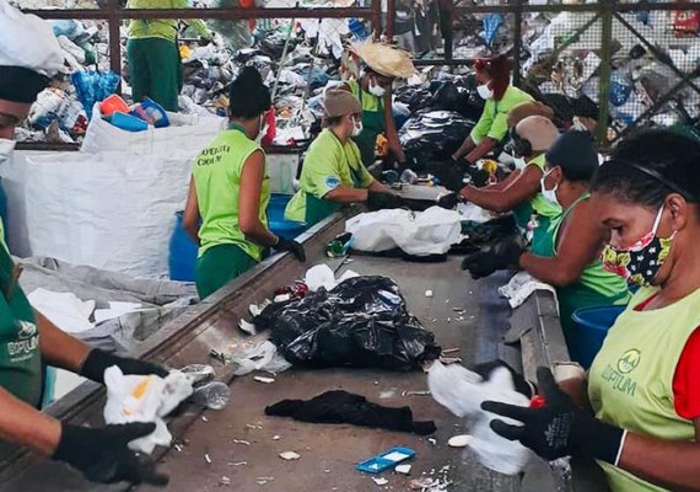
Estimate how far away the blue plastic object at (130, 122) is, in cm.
689.1
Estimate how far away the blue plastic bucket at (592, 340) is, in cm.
317.4
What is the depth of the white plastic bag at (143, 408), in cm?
230.7
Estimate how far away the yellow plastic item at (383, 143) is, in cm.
825.0
